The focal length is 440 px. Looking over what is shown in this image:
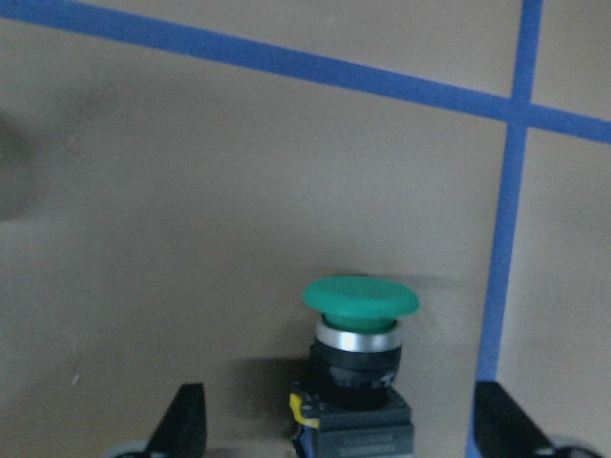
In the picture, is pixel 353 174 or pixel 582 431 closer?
pixel 353 174

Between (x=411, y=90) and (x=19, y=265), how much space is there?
6.01 inches

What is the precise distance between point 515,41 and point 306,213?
0.115 metres

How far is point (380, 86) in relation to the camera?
6.70 inches

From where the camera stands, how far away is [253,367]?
0.531 feet

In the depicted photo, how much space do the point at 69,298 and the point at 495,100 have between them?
0.178 meters

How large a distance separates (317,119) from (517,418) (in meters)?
0.116

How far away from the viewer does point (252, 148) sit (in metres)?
0.159

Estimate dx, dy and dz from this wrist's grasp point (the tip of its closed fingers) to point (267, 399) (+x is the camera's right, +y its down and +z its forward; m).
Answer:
(-0.027, 0.005, 0.003)

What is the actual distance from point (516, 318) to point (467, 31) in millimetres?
122

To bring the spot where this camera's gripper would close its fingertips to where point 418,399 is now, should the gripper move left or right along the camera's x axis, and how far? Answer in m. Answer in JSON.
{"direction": "right", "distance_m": 0.032}

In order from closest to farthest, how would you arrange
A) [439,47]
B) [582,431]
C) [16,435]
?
[16,435]
[439,47]
[582,431]

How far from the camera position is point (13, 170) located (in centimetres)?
14.1

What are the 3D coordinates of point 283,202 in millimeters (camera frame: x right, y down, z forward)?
(-10, -9, 162)

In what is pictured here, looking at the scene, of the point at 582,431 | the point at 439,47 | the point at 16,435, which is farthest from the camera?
the point at 582,431

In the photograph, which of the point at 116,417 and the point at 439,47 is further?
the point at 439,47

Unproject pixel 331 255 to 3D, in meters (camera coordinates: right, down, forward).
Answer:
(0.008, 0.010, 0.168)

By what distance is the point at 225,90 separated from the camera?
0.156 meters

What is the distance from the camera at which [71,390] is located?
147mm

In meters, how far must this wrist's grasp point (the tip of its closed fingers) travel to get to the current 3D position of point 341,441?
0.026

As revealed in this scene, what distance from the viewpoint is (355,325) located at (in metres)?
0.140

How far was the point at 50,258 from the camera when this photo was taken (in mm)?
144

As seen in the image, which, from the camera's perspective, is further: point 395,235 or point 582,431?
point 582,431

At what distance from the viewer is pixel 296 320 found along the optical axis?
16.5 cm

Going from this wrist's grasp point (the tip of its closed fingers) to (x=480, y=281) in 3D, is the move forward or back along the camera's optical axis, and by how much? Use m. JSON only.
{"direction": "forward", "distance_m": 0.024}

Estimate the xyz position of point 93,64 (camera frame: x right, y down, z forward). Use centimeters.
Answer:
(-7.1, -5.4, 14.5)

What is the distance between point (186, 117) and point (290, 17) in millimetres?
53
